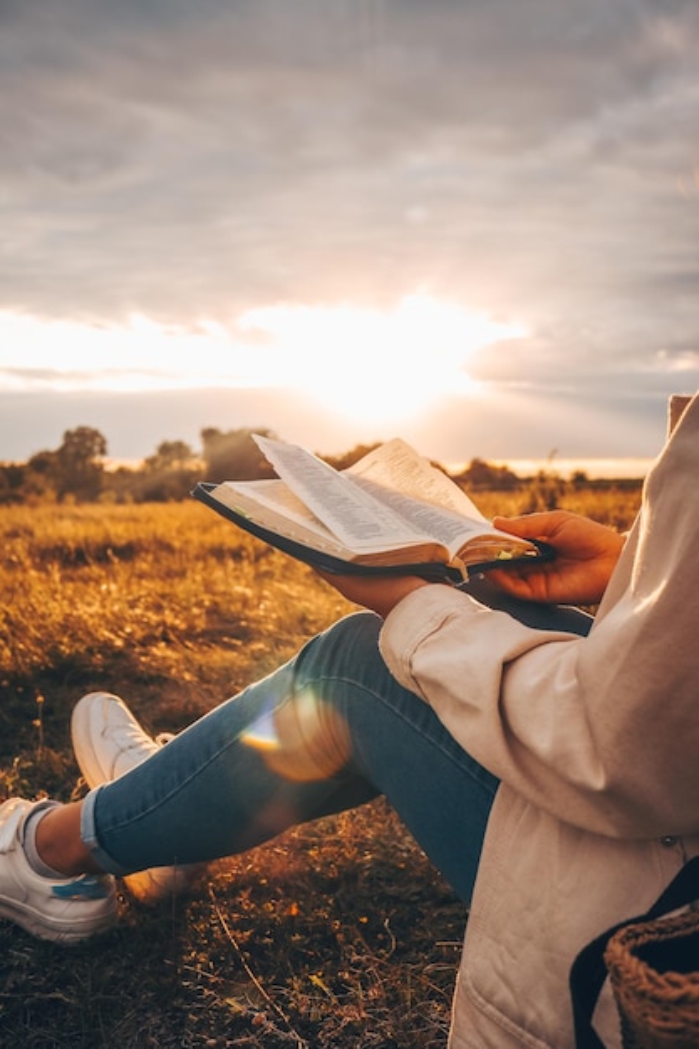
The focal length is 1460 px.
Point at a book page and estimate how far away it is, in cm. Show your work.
Location: (341, 500)
Edges: (255, 439), (428, 540)
Size in pixels = √((428 − 255)² + (540 − 439)²) = 200 px
Actual size ≈ 14.4 cm
Distance from the camera = focal length × actual size / size in pixels = 1460 × 14.4 / 200 = 105.1 cm
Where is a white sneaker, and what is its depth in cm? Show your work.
Location: (111, 761)
Edges: (89, 692), (168, 895)
Size in pixels = √((168 − 89)² + (895 − 692)²) = 218 px
Actual size ≈ 22.8 cm
Distance from the camera = focal length × actual size / size in pixels = 1460 × 22.8 / 218 = 152.7 cm
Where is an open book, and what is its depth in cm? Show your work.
Location: (366, 513)
Edges: (198, 486), (547, 550)
Size in pixels = √((547 − 198)² + (550 − 486)²) = 355 px
Actual size ≈ 25.4 cm
Distance from the camera = focal length × actual size / size in pixels = 1460 × 25.4 / 355 = 104.5 cm
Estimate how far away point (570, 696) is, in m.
0.880
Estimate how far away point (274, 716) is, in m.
1.167
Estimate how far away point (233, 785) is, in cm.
118.2
